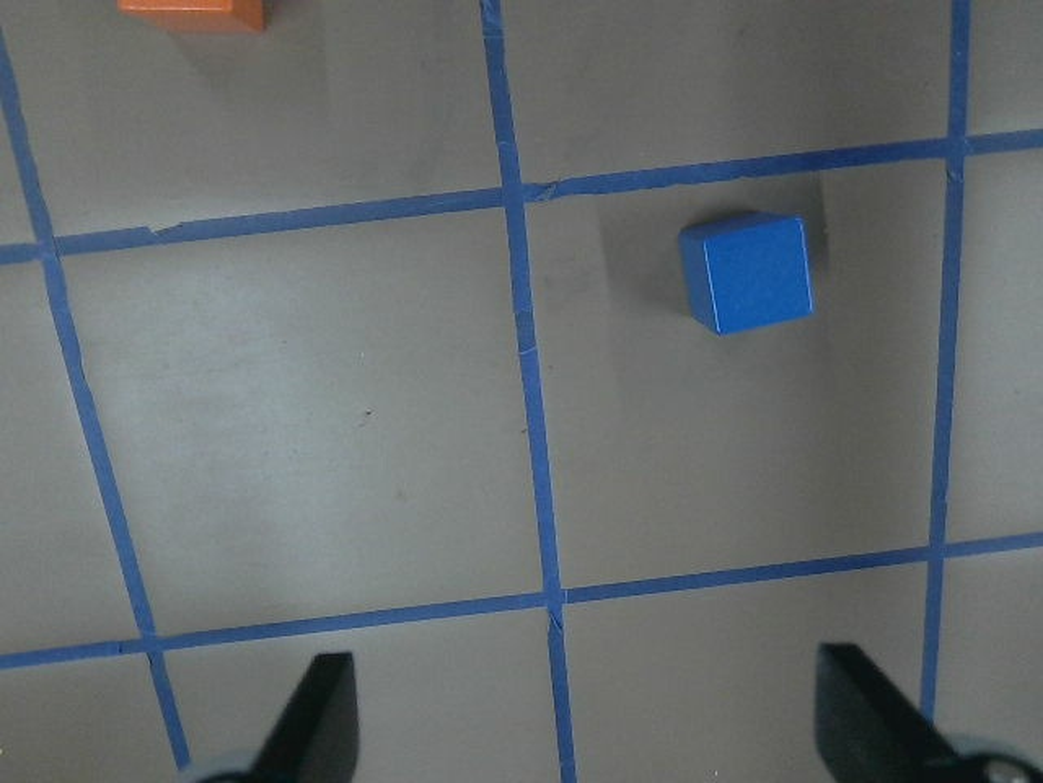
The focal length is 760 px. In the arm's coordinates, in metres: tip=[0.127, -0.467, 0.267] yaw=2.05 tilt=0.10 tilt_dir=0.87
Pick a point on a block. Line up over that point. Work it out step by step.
Block: pixel (747, 276)
Going straight down, the gripper lands at: (527, 395)
Error right in the picture ≈ 0.105 m
Error up in the picture ≈ 0.067 m
Picture right, in the arm's axes = (cos(yaw), sin(yaw)) = (cos(2.05), sin(2.05)) = (-0.461, 0.887)
Picture up, in the arm's axes = (-sin(yaw), cos(yaw)) = (-0.887, -0.461)
Move = error right × picture right + error up × picture up = 0.105 × (-0.461, 0.887) + 0.067 × (-0.887, -0.461) = (-0.108, 0.062) m
New position = tip + move = (0.127, -0.467) + (-0.108, 0.062) = (0.019, -0.405) m
Length of the move = √((-0.108)² + 0.062²) = 0.125 m
Lined up before the move (within 0.02 m)? 0.125 ≥ 0.02, so no
